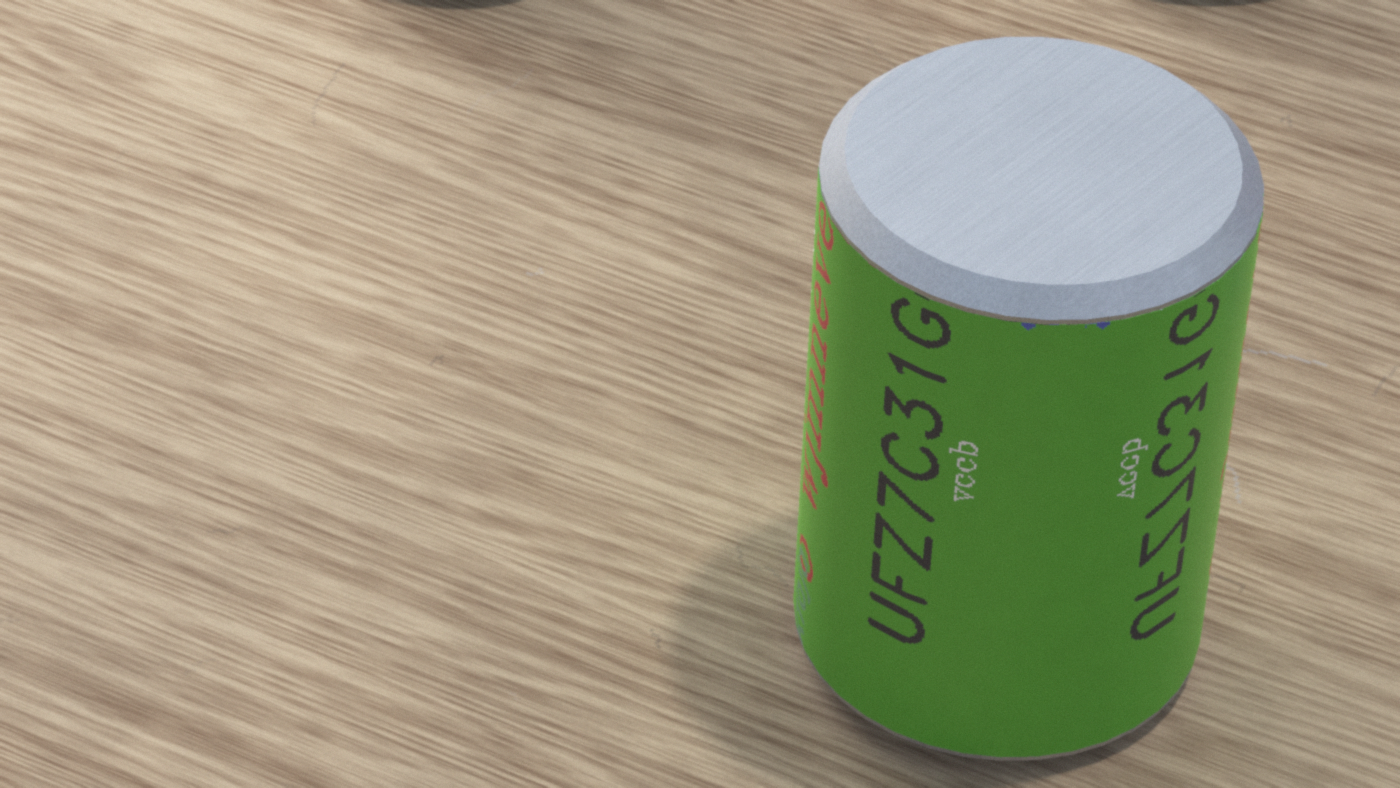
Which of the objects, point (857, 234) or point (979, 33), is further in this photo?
point (979, 33)

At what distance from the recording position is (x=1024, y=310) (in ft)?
2.245

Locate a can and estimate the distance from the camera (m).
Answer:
[1020,393], 0.695 m

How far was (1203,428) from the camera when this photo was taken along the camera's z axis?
0.718 metres

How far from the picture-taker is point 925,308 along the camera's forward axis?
27.18 inches

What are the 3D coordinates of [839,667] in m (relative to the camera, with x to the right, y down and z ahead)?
(0.025, 0.048, 0.757)

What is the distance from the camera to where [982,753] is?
2.463 feet

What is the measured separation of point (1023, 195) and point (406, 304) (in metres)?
0.183

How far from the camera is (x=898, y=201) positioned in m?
0.699

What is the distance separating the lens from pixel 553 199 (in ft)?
2.859

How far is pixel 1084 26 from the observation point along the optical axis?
92.0 centimetres

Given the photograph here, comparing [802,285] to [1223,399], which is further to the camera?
[802,285]

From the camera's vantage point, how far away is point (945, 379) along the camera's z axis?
2.288 ft

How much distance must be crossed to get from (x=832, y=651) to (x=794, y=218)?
13.8 centimetres

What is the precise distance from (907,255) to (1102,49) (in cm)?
6.5

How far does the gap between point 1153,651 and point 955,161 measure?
0.326ft

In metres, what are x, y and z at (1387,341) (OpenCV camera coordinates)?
(0.136, -0.010, 0.845)
